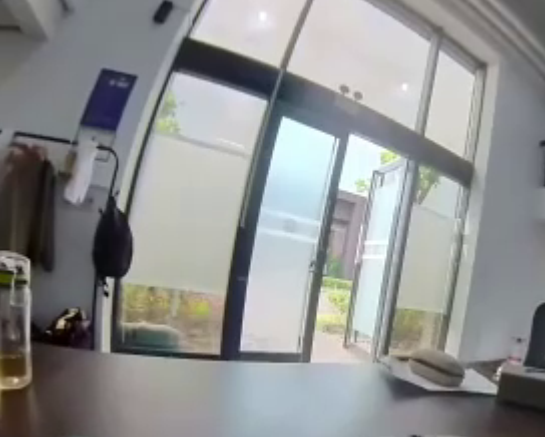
- I want the one farther from the camera, point (309, 387) or point (129, 231). Answer in a sentence.
- Of point (309, 387) and point (129, 231), the one with the larger depth is point (129, 231).
- Looking at this photo, what's the depth of point (367, 349)? (Unit: centimetres) Answer in a sentence.
- In this image, the depth of point (367, 349) is roughly 289 cm.
- Estimate how far point (335, 49) lies from point (521, 233) in the physical scene. (Unit: centimetres) Answer in a sentence.
- The actual distance between point (521, 233) and point (335, 49) is close to 320 cm.
- Quick check: how far is point (129, 231) from point (367, 349)? (Unit: centimetres) Tell me briefly.
- Between point (129, 231) and point (367, 349), the distance is 242 cm.
- Length of the straight line joining point (347, 219) and point (389, 285)? (Unit: centimetres) Tell me briefly.
- The straight-line distance between point (347, 219) and point (389, 285) is 84 cm.
- What's the camera's distance to point (389, 285)? (Unit: centimetres) Tell me briefly.
- The camera's distance to point (389, 285) comes out to 285 cm.
- From this vantage point, how far off is point (347, 219)? (Unit: centimetres) Tell me briefly.
- The camera depth at point (347, 219) is 318 cm.
